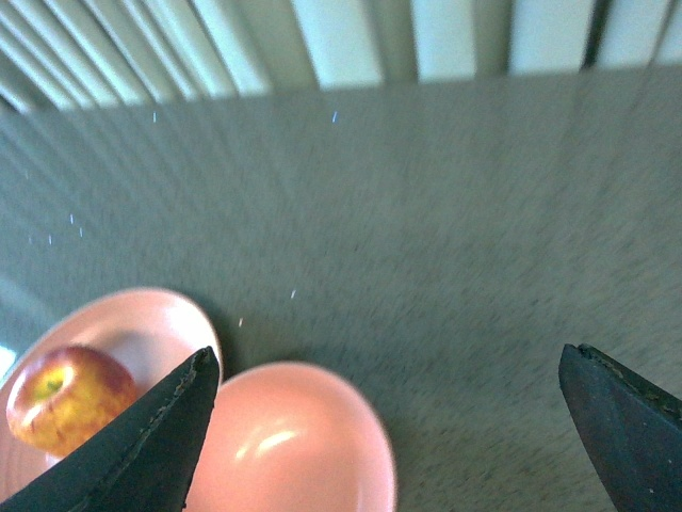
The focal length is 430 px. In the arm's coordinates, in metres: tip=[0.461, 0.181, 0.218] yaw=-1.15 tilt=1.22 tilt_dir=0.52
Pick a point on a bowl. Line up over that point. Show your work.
Bowl: pixel (293, 449)
Spot straight below the gripper: (440, 501)
Gap right in the picture ~ -0.092 m
Gap up in the picture ~ 0.034 m
Picture right, in the arm's axes = (cos(yaw), sin(yaw)) = (cos(-1.15), sin(-1.15)) = (0.408, -0.913)
Picture up, in the arm's axes = (-sin(yaw), cos(yaw)) = (0.913, 0.408)
Move = gap right * picture right + gap up * picture up = -0.092 * (0.408, -0.913) + 0.034 * (0.913, 0.408) = (-0.006, 0.098) m
New position = tip + move = (0.461, 0.181) + (-0.006, 0.098) = (0.455, 0.279) m
Length of the move = sqrt((-0.006)**2 + 0.098**2) = 0.098 m
Lined up to begin with (within 0.02 m)? 0.098 >= 0.02, so no
